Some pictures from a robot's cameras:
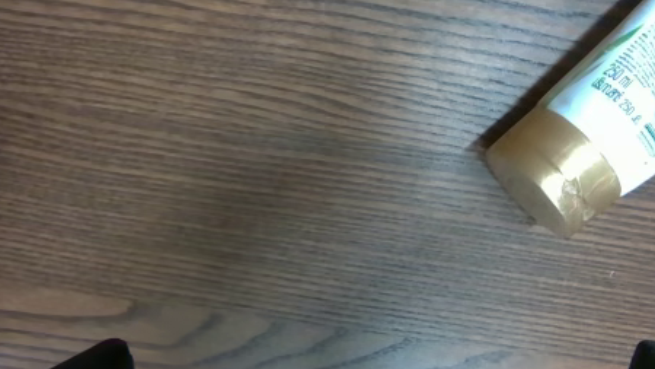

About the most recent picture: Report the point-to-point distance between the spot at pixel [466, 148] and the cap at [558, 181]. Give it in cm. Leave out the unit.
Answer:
5.5
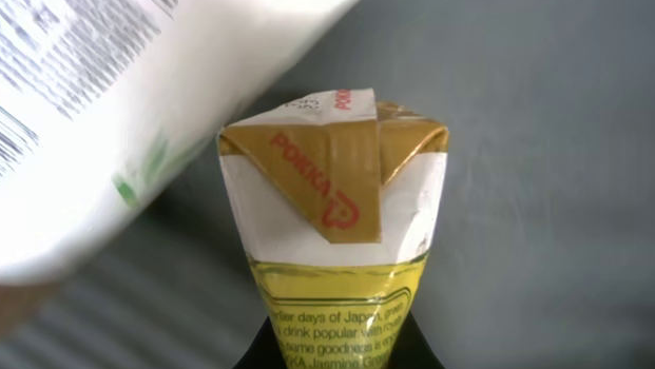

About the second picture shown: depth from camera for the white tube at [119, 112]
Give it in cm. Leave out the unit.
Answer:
7.8
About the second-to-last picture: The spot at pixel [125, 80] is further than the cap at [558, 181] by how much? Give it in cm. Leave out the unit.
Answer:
6.4
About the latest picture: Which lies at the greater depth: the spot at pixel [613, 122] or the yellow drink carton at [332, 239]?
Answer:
spot at pixel [613, 122]
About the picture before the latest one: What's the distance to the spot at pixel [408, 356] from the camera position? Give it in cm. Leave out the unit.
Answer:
22.8
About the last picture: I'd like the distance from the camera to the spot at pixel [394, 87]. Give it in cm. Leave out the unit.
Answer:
11.2
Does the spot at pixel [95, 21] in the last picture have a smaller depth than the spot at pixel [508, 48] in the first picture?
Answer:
Yep
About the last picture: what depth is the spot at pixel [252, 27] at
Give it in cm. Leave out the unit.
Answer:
8.2
